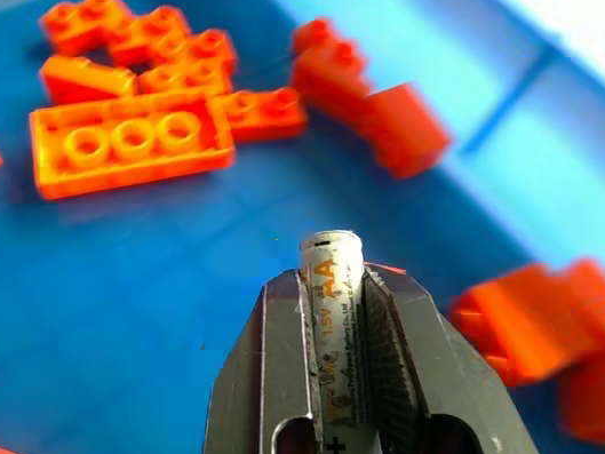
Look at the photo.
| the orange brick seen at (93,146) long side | 6.4 centimetres |
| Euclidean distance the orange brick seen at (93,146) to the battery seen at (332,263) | 10.4 centimetres |
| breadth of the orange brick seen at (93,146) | 3.1 centimetres |
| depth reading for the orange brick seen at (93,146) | 15.4 centimetres |
